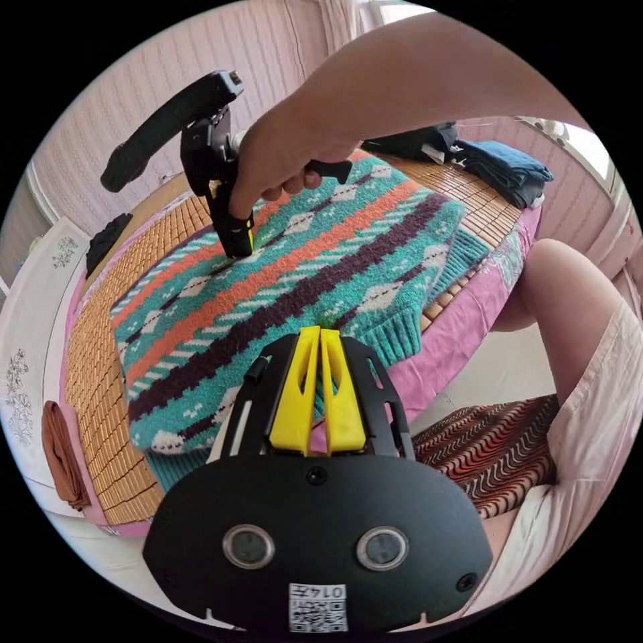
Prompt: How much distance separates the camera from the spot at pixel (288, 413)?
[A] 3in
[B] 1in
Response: [A] 3in

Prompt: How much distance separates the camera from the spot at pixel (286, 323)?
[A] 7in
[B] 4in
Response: [A] 7in

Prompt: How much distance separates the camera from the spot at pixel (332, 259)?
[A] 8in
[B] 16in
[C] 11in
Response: [A] 8in

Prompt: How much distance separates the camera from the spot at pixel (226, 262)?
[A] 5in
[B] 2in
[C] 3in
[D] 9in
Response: [D] 9in

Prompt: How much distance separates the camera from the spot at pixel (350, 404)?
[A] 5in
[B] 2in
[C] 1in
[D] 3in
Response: [D] 3in

